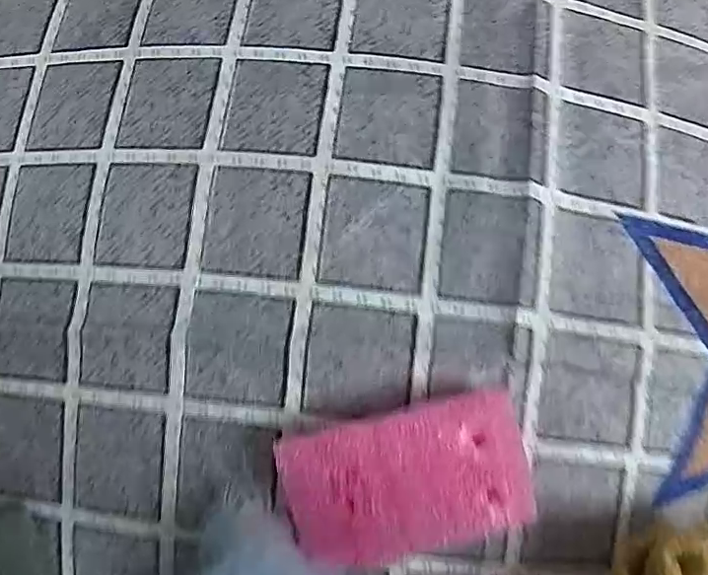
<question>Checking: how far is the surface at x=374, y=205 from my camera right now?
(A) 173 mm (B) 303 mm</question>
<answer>A</answer>
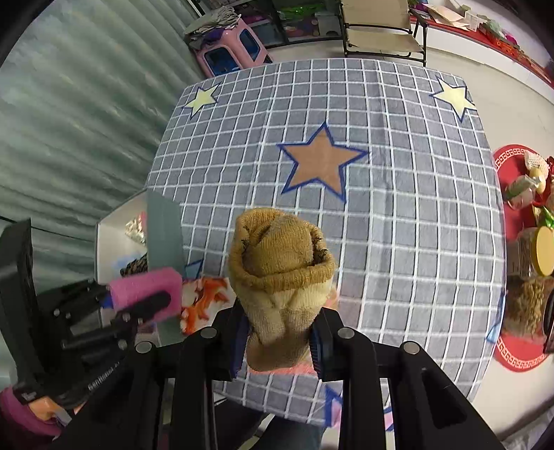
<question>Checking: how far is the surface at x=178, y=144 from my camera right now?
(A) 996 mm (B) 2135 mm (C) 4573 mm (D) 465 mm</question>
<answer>D</answer>
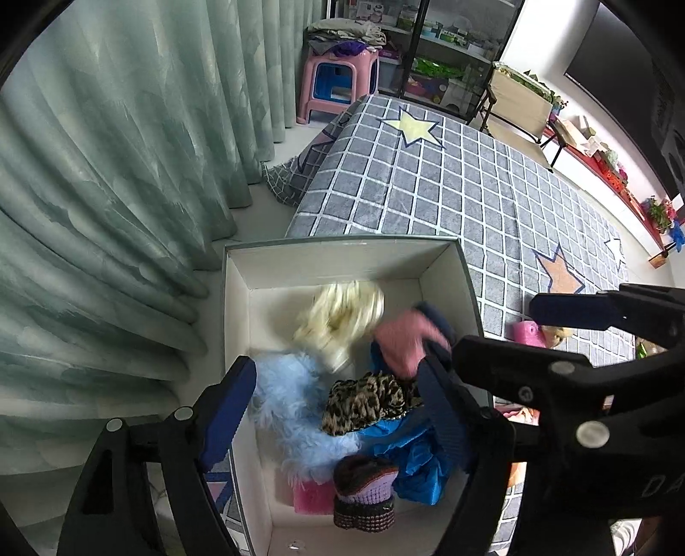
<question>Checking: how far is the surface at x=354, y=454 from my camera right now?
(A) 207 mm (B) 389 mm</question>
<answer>A</answer>
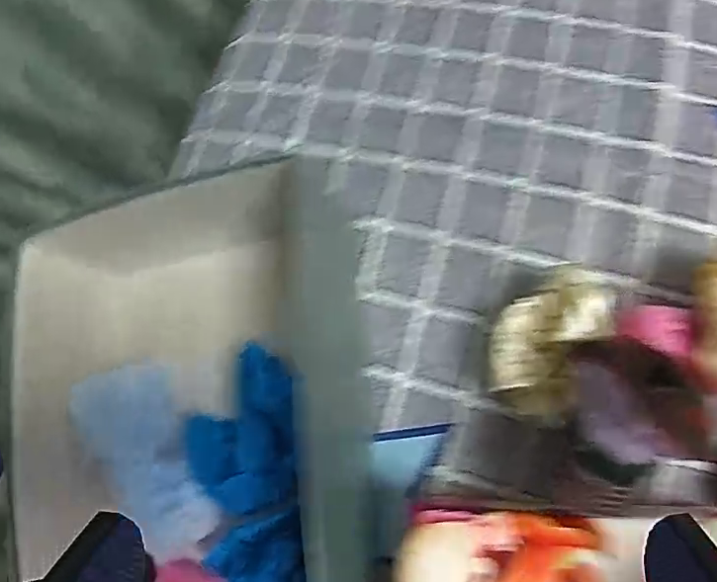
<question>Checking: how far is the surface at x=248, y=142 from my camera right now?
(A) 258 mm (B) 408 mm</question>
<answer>B</answer>
